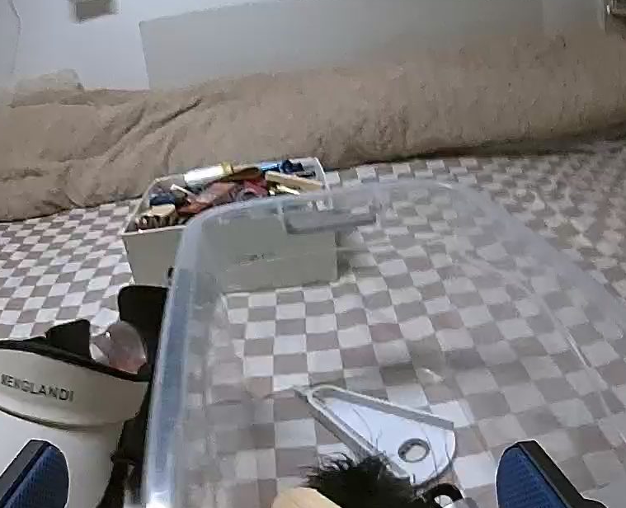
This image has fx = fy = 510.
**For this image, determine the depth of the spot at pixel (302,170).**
91.0 cm

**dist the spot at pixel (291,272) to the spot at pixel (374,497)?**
42.7 cm

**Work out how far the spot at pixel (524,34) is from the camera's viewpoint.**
132.1 cm

